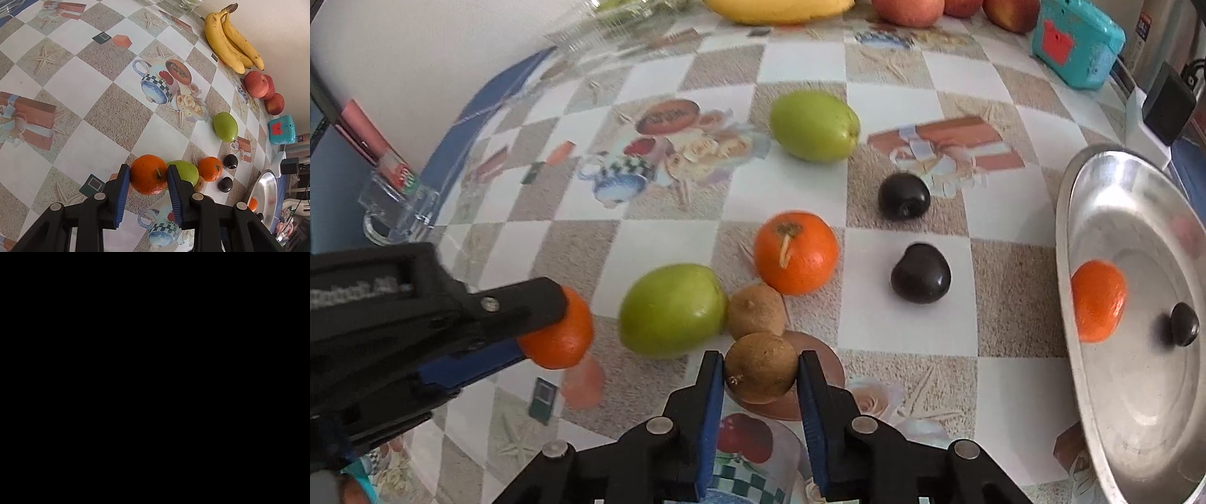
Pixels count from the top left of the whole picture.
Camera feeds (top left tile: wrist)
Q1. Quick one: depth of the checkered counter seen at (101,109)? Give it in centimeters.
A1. Looks like 16.2 centimeters.

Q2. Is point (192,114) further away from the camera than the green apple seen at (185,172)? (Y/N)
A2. Y

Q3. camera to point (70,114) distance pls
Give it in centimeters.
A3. Estimated at 14.5 centimeters.

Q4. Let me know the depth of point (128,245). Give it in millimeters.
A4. It's about 136 millimeters away.

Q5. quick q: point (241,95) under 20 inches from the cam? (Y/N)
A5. Y

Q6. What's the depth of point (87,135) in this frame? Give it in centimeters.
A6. Somewhere near 14.9 centimeters.

